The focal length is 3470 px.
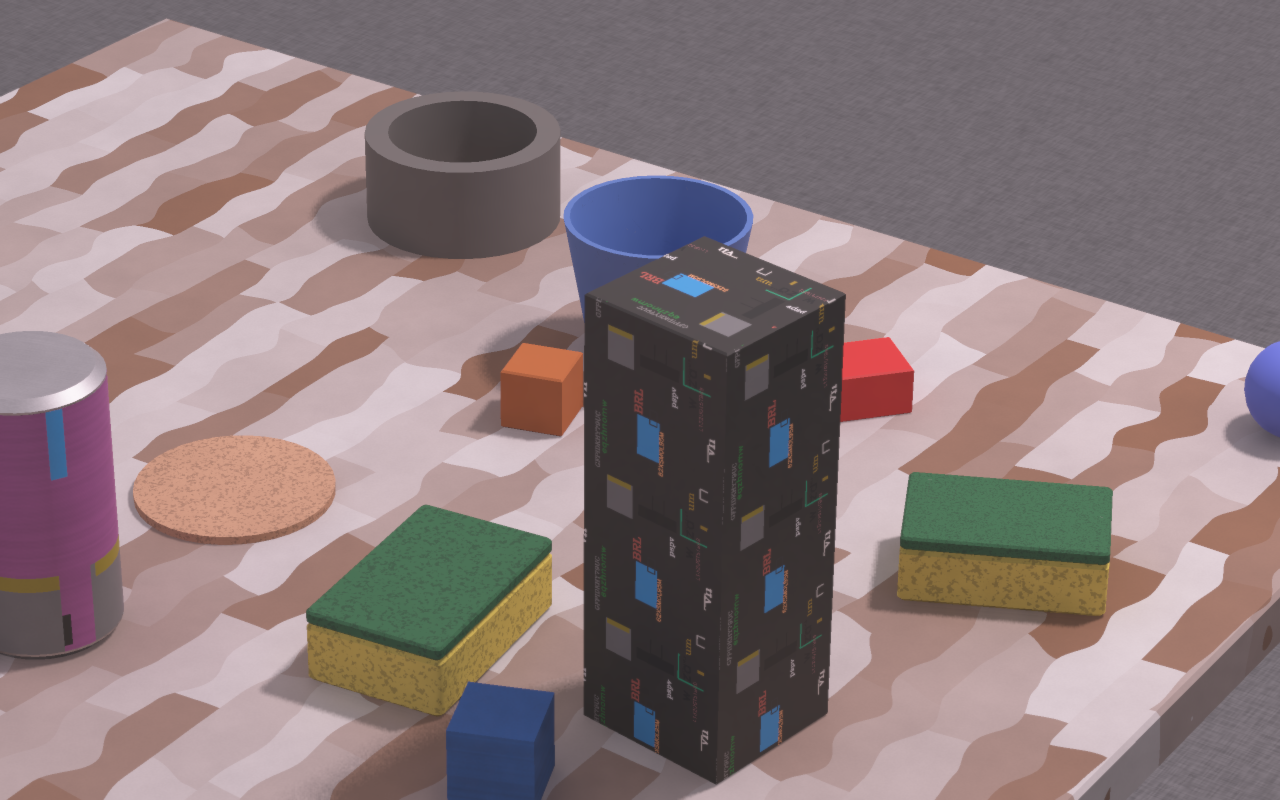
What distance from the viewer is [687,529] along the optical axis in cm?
130.8

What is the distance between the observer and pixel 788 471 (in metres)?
1.315

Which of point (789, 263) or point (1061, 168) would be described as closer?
point (789, 263)

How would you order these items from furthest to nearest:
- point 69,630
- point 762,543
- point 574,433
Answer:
point 574,433 > point 69,630 > point 762,543

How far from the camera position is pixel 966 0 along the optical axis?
402.7cm

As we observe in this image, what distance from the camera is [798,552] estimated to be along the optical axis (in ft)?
4.392

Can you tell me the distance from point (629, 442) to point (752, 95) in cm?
249.8

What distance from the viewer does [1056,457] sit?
1579 mm

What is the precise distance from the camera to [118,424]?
159.7cm

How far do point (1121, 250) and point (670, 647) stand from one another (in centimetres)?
218.5

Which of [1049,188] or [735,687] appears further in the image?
[1049,188]

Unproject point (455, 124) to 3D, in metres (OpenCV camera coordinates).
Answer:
(-0.096, -0.144, 1.809)

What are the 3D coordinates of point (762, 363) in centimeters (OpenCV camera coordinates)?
(4.5, -1.3, 127.7)

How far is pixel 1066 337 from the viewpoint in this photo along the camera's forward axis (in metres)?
1.682

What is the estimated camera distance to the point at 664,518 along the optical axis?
131.5 cm

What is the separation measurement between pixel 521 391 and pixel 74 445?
0.267 metres

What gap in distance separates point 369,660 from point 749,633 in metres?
0.163

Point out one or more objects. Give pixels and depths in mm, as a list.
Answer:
- block [541,389]: 1582 mm
